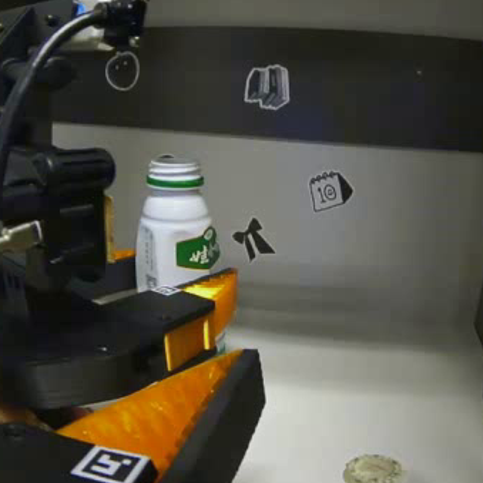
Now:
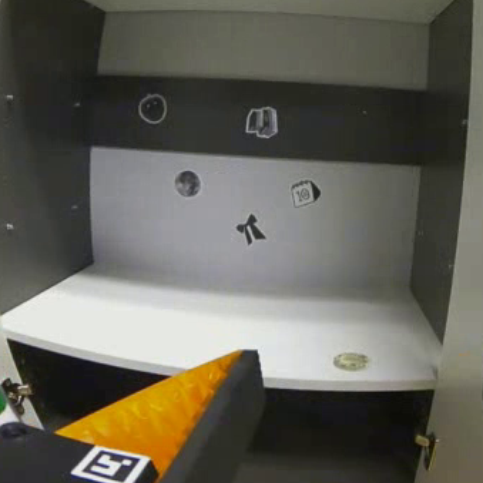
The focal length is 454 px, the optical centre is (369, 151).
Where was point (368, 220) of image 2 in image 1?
[420, 232]
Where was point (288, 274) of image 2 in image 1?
[302, 306]
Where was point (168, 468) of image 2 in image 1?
on the gripper
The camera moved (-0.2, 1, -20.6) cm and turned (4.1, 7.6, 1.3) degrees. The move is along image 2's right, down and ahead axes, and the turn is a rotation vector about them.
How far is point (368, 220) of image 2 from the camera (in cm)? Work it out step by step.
Match in image 1: (420, 232)
Lens distortion: too large to triangulate
Depth ≈ 62.3 cm
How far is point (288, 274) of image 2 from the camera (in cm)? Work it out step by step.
Match in image 1: (302, 306)
Lens distortion: too large to triangulate
Depth ≈ 61.4 cm
